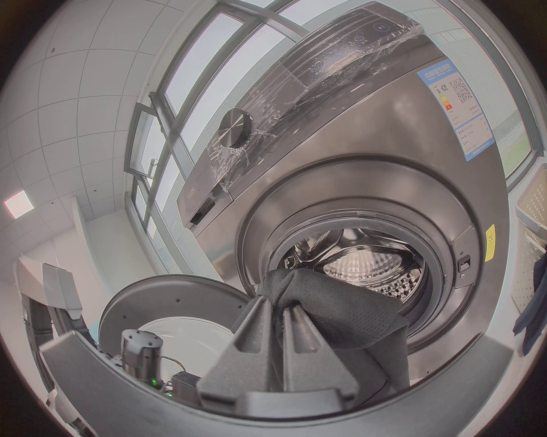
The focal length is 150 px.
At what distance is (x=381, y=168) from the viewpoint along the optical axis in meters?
0.138

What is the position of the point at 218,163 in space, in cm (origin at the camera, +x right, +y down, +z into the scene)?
(-9.2, -9.1, 23.0)

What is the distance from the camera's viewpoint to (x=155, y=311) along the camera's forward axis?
20.9cm

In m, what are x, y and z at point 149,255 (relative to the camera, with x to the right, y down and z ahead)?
(-2.814, 0.836, 2.671)

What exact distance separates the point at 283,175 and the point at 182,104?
6.122 ft

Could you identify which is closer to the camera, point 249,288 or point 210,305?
point 210,305

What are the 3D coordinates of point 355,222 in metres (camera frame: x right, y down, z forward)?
(0.100, 0.006, 0.169)

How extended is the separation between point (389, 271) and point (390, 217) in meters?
0.423

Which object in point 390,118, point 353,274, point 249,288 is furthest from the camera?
point 353,274

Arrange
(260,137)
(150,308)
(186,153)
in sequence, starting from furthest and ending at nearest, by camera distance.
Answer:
(186,153) > (150,308) > (260,137)

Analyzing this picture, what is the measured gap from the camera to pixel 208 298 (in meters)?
0.261

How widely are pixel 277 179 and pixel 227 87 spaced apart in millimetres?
1357

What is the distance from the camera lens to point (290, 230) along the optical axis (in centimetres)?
22.3

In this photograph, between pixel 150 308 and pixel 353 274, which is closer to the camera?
pixel 150 308

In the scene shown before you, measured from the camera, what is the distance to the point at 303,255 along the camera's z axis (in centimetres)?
58.9

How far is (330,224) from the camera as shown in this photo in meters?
0.185

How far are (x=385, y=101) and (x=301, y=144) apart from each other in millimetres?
107

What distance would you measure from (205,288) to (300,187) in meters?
0.262

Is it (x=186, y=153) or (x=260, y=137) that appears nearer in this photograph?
(x=260, y=137)

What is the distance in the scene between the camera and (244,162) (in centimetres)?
20.5

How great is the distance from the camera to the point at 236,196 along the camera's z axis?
0.239 meters

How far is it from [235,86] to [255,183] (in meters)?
1.253

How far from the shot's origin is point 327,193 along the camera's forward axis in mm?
181
